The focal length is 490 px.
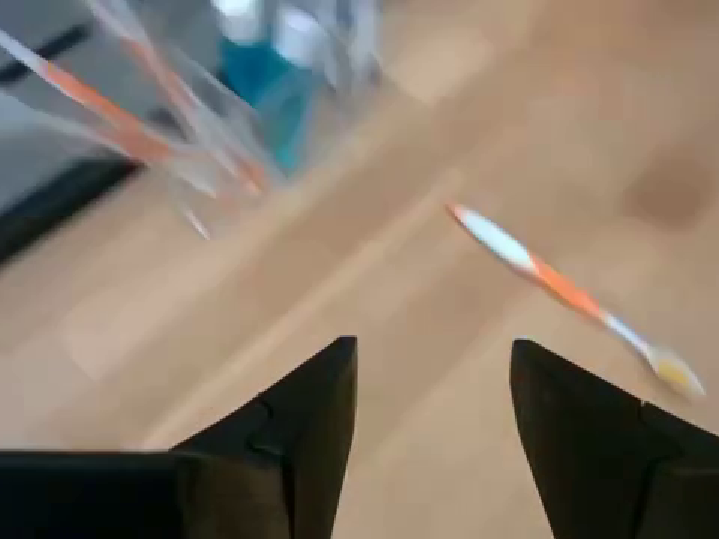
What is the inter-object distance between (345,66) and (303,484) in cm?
28.6

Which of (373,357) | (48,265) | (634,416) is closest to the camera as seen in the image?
(634,416)

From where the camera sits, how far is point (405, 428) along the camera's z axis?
0.272 meters

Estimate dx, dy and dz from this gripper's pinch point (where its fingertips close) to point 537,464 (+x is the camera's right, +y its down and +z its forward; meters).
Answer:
(0.017, 0.017, -0.020)

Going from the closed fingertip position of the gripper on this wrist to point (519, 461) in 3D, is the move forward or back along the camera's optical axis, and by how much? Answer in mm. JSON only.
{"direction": "forward", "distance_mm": 155}

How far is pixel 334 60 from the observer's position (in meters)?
0.279

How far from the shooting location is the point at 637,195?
325 mm

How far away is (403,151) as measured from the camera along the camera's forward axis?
342mm

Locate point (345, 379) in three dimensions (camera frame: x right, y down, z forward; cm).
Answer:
(-0.2, 2.0, 8.6)

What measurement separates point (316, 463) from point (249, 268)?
0.823 feet

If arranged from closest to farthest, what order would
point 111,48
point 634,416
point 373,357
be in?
point 634,416
point 373,357
point 111,48

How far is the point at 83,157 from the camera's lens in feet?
1.080

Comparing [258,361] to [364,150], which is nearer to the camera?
[258,361]

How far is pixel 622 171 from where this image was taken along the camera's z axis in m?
0.332

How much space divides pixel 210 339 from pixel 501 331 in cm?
17.5

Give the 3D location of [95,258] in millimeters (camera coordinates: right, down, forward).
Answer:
(-168, -7, 317)

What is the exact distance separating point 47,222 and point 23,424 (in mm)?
124

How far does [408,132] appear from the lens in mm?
348

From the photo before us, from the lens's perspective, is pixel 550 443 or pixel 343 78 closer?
pixel 550 443

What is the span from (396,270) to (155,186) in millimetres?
173

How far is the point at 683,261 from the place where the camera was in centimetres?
30.5

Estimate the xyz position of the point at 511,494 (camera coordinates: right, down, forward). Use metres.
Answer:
(0.083, 0.123, 0.257)

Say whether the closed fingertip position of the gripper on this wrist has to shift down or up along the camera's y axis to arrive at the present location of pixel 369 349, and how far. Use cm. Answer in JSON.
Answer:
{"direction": "down", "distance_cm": 2.8}

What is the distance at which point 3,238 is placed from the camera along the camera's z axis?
309mm

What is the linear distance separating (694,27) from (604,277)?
250 mm

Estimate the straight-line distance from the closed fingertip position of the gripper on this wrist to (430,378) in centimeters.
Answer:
18.1

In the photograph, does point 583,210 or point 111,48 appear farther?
point 111,48
